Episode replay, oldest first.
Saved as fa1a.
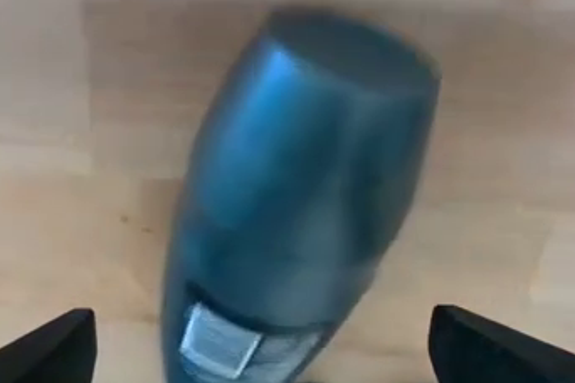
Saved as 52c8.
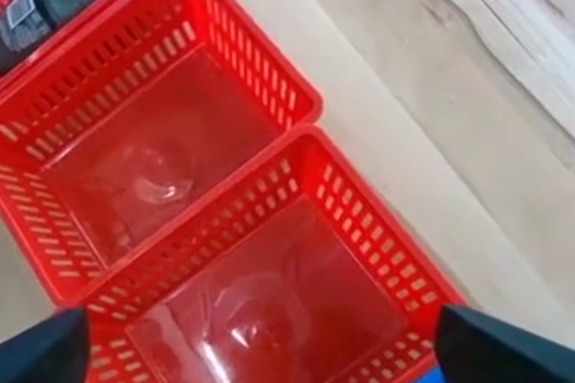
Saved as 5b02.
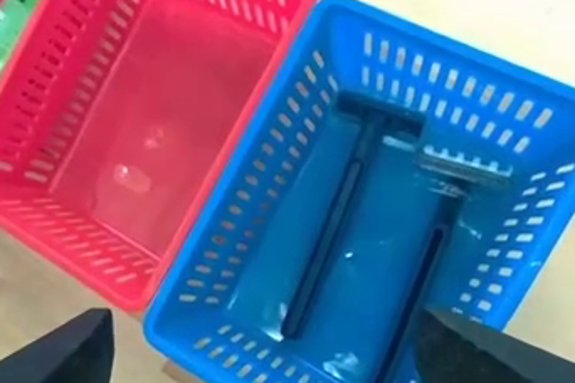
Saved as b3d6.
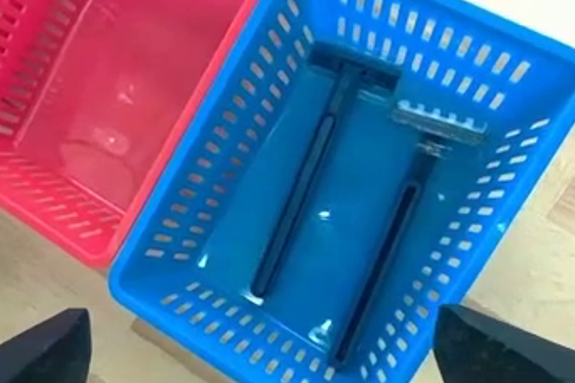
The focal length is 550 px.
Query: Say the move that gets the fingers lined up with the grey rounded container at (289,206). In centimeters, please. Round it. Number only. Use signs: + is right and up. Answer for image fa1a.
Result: (0, 3)
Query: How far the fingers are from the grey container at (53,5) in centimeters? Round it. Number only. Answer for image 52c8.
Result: 28
